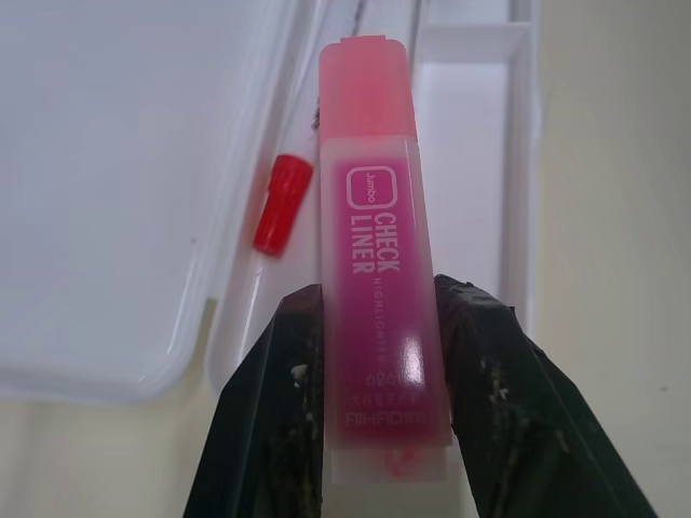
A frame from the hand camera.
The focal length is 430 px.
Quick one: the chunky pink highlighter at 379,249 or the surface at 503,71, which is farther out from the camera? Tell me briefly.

The surface at 503,71 is the more distant one.

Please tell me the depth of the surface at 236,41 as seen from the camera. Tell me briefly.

Depth: 15.0 cm.

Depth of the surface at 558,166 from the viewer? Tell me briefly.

13.5 cm.

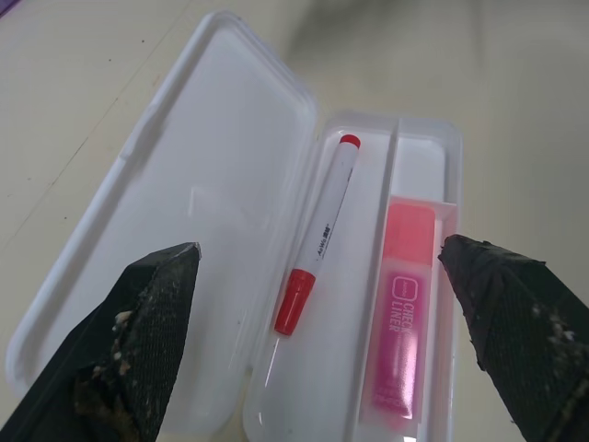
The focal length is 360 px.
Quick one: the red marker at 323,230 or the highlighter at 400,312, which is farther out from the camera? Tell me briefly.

The red marker is the more distant one.

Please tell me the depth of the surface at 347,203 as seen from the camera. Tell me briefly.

Depth: 21.6 cm.

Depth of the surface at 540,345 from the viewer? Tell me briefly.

6.5 cm.

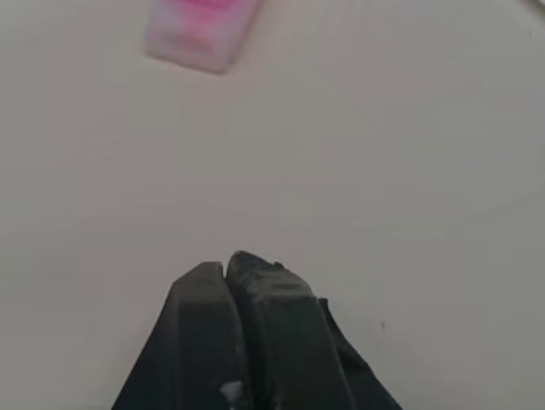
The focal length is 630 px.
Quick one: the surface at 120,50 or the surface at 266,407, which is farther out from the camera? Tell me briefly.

The surface at 120,50 is the more distant one.

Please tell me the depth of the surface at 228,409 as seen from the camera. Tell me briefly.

Depth: 6.1 cm.

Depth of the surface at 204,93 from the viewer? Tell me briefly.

15.9 cm.

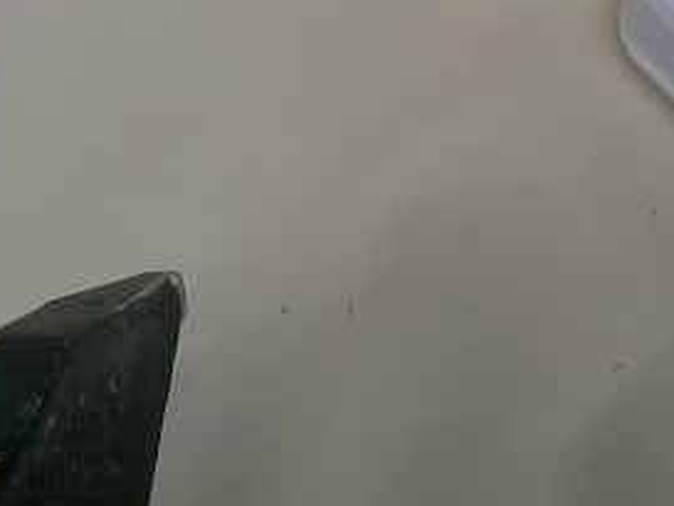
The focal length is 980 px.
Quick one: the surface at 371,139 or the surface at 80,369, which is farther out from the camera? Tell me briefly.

The surface at 371,139 is the more distant one.

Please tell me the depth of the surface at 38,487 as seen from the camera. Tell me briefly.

Depth: 6.9 cm.

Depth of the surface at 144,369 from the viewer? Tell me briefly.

9.3 cm.

